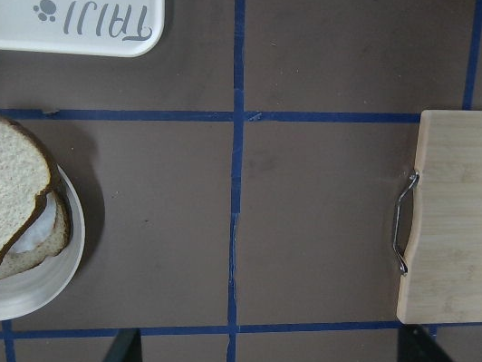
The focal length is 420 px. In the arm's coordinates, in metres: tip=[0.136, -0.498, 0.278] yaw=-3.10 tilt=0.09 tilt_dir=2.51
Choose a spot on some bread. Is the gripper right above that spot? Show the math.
Bread: at (1, 172)
Spot straight below the gripper: (227, 194)
Offset right in the image ~ -0.203 m
Offset up in the image ~ 0.036 m
Image right, in the arm's axes = (cos(yaw), sin(yaw)) = (cos(-3.10), sin(-3.10)) = (-0.999, -0.042)
Image up, in the arm's axes = (-sin(yaw), cos(yaw)) = (0.042, -0.999)
Move = offset right * image right + offset up * image up = -0.203 * (-0.999, -0.042) + 0.036 * (0.042, -0.999) = (0.204, -0.027) m
New position = tip + move = (0.136, -0.498) + (0.204, -0.027) = (0.340, -0.525) m
Distance to move = sqrt(0.204**2 + (-0.027)**2) = 0.206 m
Lined up (within 0.02 m)? 0.206 >= 0.02, so no
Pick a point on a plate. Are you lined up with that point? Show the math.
Plate: at (13, 297)
Spot straight below the gripper: (227, 194)
Offset right in the image ~ -0.224 m
Offset up in the image ~ -0.098 m
Image right, in the arm's axes = (cos(yaw), sin(yaw)) = (cos(-3.10), sin(-3.10)) = (-0.999, -0.042)
Image up, in the arm's axes = (-sin(yaw), cos(yaw)) = (0.042, -0.999)
Move = offset right * image right + offset up * image up = -0.224 * (-0.999, -0.042) + (-0.098) * (0.042, -0.999) = (0.220, 0.107) m
New position = tip + move = (0.136, -0.498) + (0.220, 0.107) = (0.356, -0.391) m
Distance to move = sqrt(0.220**2 + 0.107**2) = 0.245 m
Lined up (within 0.02 m)? 0.245 >= 0.02, so no
